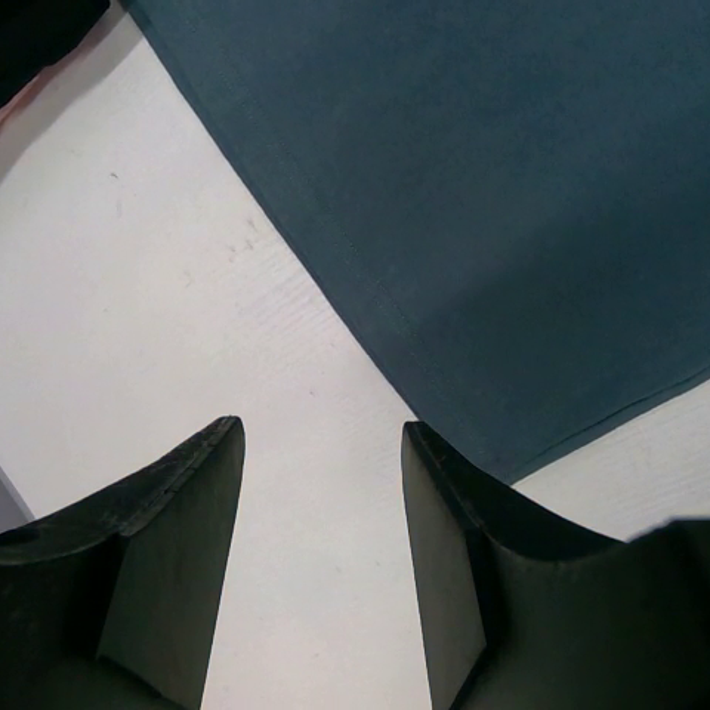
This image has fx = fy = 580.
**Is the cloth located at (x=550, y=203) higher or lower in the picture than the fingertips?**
Higher.

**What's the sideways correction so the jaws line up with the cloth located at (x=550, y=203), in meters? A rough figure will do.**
Right by 0.09 m.

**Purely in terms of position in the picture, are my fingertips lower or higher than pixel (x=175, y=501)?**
Higher.

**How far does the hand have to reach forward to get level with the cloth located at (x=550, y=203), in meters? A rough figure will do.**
0.13 m.

